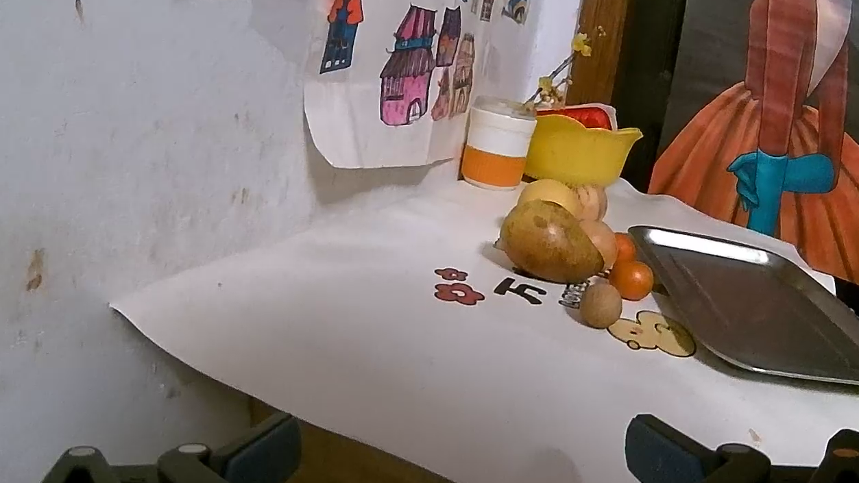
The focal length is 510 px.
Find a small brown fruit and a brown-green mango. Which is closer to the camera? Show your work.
Small brown fruit: at (601, 305), depth ≈ 29.4 cm
Brown-green mango: at (550, 249), depth ≈ 34.0 cm
Comparison: 29.4 < 34.0
Closer to the camera: small brown fruit
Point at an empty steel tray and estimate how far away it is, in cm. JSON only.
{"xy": [761, 310], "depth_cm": 38.5}
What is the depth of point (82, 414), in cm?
21.2
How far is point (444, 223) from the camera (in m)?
0.447
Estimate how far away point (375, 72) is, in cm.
38.9
